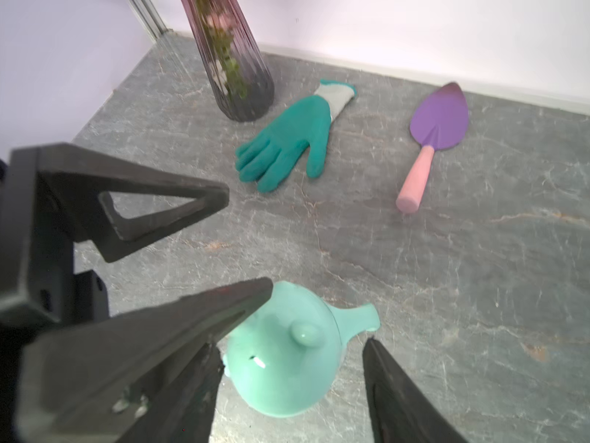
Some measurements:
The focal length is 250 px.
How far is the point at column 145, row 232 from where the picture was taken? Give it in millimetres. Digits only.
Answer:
137
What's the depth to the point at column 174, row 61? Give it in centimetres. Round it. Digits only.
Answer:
54
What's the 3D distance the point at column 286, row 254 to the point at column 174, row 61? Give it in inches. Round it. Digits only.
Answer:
20
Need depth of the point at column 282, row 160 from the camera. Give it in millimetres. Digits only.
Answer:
367
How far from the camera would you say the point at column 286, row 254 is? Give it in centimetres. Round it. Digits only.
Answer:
33
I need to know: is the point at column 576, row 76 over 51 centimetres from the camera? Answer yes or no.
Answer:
No
